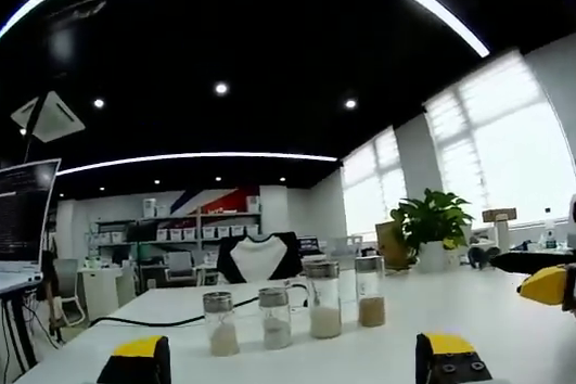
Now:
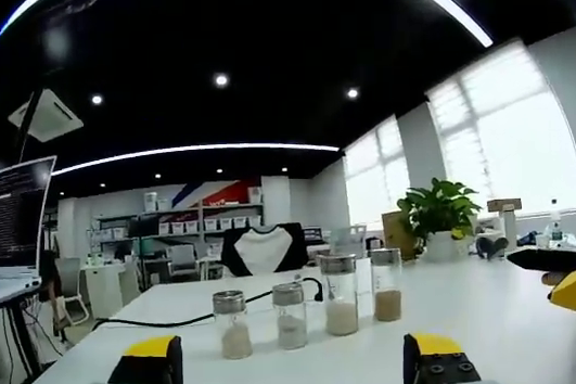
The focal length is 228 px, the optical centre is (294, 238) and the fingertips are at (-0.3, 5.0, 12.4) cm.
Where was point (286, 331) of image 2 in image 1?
[271, 331]
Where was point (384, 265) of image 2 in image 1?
[368, 272]
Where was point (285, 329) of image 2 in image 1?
[270, 329]
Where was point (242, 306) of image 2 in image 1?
[230, 306]
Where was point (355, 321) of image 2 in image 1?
[338, 325]
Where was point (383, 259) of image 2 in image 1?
[366, 267]
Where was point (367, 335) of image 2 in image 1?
[351, 339]
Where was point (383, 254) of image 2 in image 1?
[366, 261]
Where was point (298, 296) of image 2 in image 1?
[283, 298]
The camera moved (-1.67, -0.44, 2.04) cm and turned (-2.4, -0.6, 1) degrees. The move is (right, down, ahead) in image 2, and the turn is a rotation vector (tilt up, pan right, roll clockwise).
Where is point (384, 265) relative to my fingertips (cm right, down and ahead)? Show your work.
Same point in image 1: (368, 272)
Lens distortion: too large to triangulate
Depth by eye ≈ 34.8 cm
Right of the camera ≈ 14.6 cm
Down from the camera ≈ 4.4 cm
From the fingertips = (right, down, depth) − fingertips = (14.6, 4.4, 34.8) − (-0.3, 5.0, 12.4) = (14.9, -0.6, 22.4) cm
Is that point where the fingertips would close? no
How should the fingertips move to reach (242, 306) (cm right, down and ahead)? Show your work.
Same point in image 1: (230, 306)
Lens distortion: small
Without the rotation = (230, 306) rotated by (2.4, 0.6, -1) degrees = (234, 297)
Shift in y = 297 − 306 = -9 px, too small to triangulate
Depth by eye ≈ 28.2 cm
Right of the camera ≈ -6.8 cm
Down from the camera ≈ 8.9 cm
From the fingertips = (right, down, depth) − fingertips = (-6.8, 8.9, 28.2) − (-0.3, 5.0, 12.4) = (-6.5, 3.9, 15.8) cm
Is that point where the fingertips would close? no
